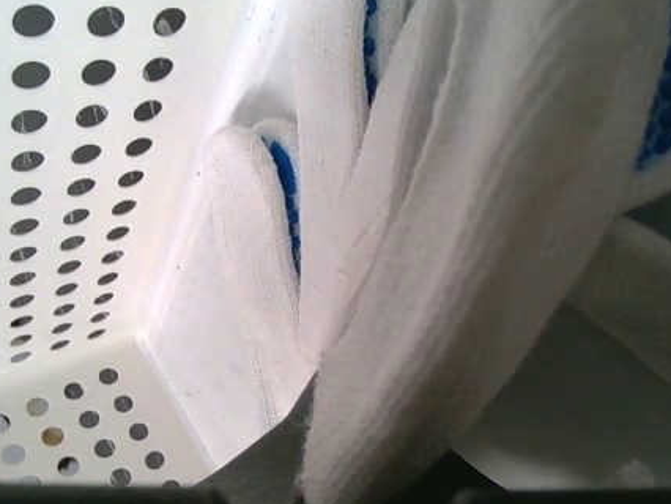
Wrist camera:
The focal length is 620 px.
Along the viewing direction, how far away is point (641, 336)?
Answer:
103 millimeters
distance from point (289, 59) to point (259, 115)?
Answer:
23 millimeters
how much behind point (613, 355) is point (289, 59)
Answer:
45 millimeters
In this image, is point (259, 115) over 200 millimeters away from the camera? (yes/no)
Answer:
no
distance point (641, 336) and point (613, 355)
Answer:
9 millimeters
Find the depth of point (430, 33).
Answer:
109 millimeters
